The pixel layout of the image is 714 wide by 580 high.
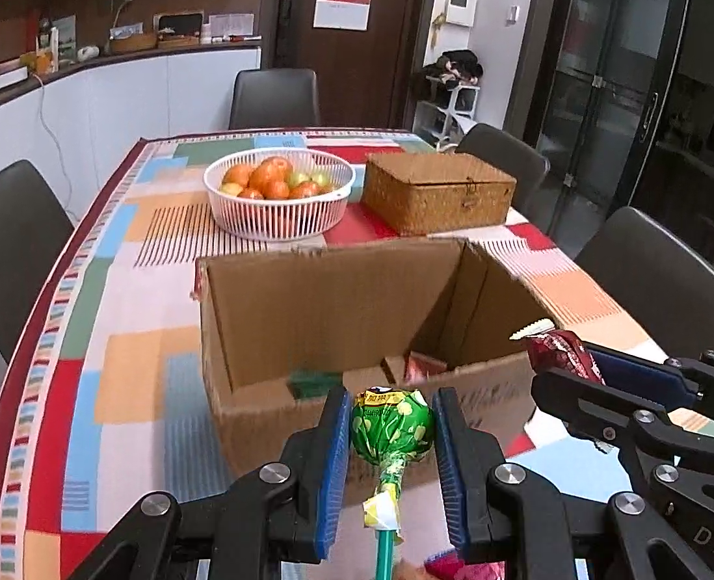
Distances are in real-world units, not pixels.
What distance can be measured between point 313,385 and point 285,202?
0.920 feet

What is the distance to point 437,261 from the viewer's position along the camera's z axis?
1.140 ft

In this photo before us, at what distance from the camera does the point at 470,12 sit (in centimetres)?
193.9

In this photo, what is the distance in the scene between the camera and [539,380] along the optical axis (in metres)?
0.131

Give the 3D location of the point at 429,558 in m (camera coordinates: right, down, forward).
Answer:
(0.051, 0.204, 0.251)

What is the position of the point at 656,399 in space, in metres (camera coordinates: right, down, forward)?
(0.116, 0.043, 0.120)

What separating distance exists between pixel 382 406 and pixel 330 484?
0.108 ft

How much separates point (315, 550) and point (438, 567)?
241mm

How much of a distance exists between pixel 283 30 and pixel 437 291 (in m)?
2.258

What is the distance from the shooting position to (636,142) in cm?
119.8

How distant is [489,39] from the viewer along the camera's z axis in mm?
1873

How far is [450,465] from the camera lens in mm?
86

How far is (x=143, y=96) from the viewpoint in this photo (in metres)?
1.579

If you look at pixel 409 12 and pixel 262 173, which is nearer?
pixel 262 173

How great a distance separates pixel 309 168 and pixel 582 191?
4.635 ft

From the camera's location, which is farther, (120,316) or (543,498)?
(120,316)

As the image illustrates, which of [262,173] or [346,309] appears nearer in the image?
[346,309]

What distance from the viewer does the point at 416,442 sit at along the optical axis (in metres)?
0.103

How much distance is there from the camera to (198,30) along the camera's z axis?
1621 millimetres

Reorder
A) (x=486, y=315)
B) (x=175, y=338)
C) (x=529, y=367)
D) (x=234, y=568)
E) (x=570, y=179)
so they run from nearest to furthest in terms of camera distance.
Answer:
(x=234, y=568) < (x=529, y=367) < (x=486, y=315) < (x=175, y=338) < (x=570, y=179)

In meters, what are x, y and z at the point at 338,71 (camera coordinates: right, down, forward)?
(-0.137, -1.346, 2.210)

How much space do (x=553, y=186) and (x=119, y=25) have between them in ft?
7.989

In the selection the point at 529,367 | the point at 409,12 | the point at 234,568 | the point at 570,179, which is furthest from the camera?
the point at 409,12
